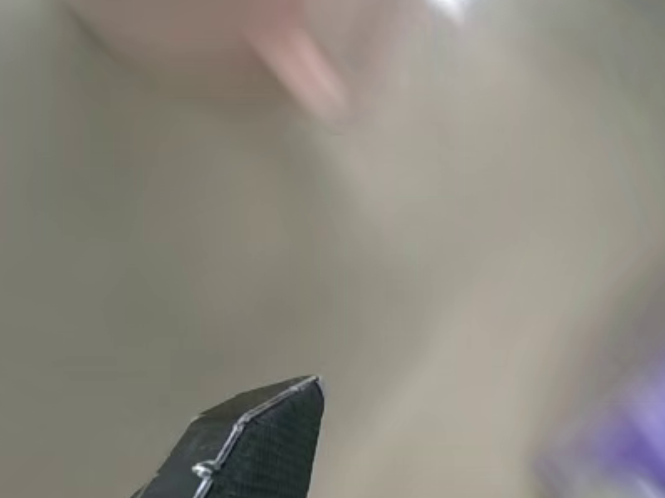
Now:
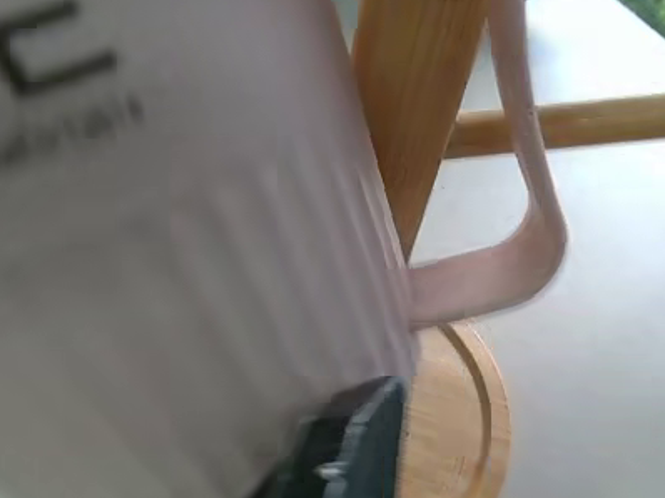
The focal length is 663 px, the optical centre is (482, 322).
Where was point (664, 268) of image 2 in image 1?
out of view
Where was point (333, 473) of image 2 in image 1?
on the gripper
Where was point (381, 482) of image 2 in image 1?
on the gripper
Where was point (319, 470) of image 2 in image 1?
on the gripper
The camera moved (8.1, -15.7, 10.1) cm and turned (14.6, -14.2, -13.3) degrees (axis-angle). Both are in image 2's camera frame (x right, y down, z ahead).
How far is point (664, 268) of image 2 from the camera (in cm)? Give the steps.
Same point in image 1: out of view, so can't triangulate
Estimated depth ≈ 33.5 cm
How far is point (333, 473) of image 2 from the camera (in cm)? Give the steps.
Same point in image 1: it moves with the camera, so can't triangulate
Estimated depth ≈ 7.2 cm
